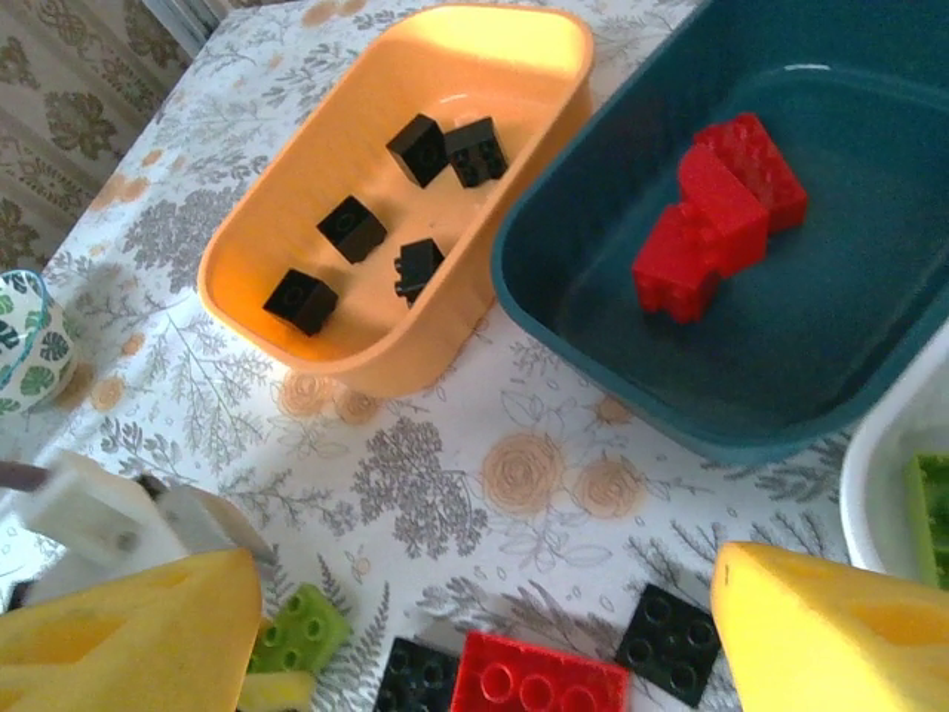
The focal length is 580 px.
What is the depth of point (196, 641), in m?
0.074
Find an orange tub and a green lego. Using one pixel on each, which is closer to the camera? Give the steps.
Orange tub: pixel (460, 66), depth ~ 38.8 cm
Green lego: pixel (307, 631), depth ~ 26.3 cm
Comparison: 26.3 < 38.8
Answer: green lego
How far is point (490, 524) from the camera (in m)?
0.272
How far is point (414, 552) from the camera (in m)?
0.279
